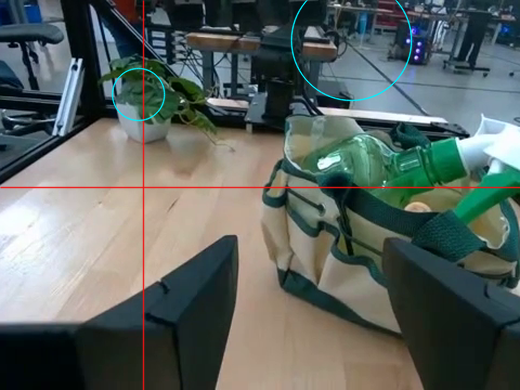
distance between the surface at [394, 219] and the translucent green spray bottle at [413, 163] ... 5cm
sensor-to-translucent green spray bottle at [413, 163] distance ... 25cm
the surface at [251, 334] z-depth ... 28cm
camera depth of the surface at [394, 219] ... 22cm
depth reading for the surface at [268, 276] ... 34cm
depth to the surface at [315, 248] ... 29cm
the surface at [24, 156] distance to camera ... 53cm
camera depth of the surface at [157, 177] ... 51cm
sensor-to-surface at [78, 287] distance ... 32cm
